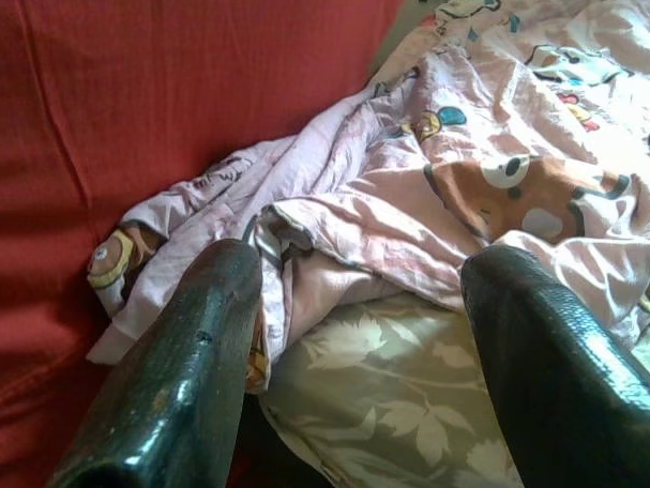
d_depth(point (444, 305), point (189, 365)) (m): 0.42
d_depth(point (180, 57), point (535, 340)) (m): 0.34
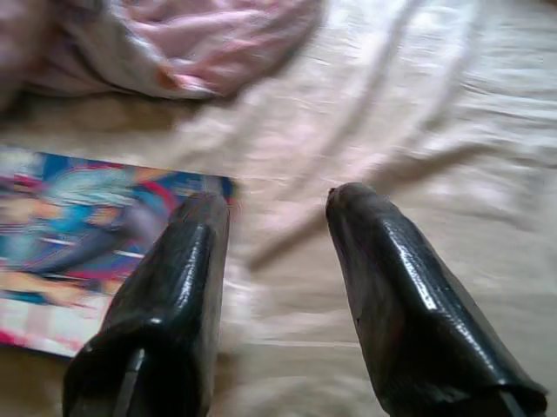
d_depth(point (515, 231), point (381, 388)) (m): 0.23
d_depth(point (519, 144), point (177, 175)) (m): 0.07
